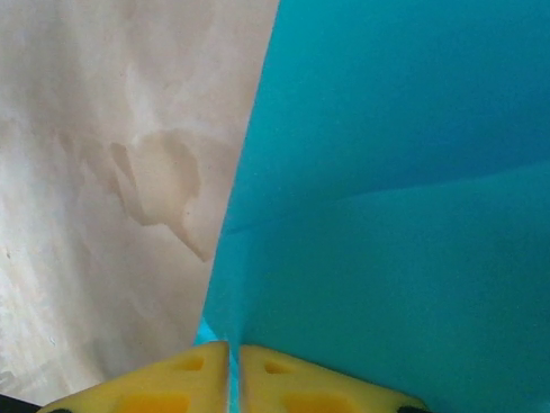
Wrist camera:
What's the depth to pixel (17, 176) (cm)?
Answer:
18.5
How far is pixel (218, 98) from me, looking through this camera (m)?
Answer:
0.088
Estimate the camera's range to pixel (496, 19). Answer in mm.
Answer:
51
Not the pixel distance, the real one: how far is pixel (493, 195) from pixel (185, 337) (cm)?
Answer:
8.6
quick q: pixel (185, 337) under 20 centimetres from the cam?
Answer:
Yes.
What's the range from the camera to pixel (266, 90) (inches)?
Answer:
3.0
